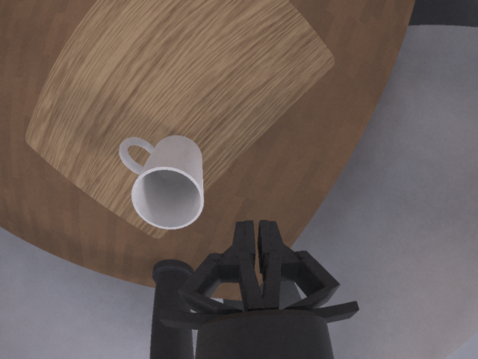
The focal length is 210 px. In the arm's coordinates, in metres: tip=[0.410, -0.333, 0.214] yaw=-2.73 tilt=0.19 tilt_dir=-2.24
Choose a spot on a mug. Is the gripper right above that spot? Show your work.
Mug: at (166, 188)
Where the gripper would land: (224, 144)
Error right in the image: about -0.087 m
Error up in the image: about -0.047 m
Image right, in the arm's axes = (cos(yaw), sin(yaw)) = (cos(-2.73), sin(-2.73)) = (-0.916, -0.400)
Image up, in the arm's axes = (-sin(yaw), cos(yaw)) = (0.400, -0.916)
Move = error right * image right + error up * image up = -0.087 * (-0.916, -0.400) + (-0.047) * (0.400, -0.916) = (0.061, 0.078) m
Goal = tip + move = (0.410, -0.333) + (0.061, 0.078) = (0.471, -0.255) m
Length of the move = sqrt(0.061^2 + 0.078^2) = 0.099 m
Lined up (within 0.02 m)? 0.099 >= 0.02, so no
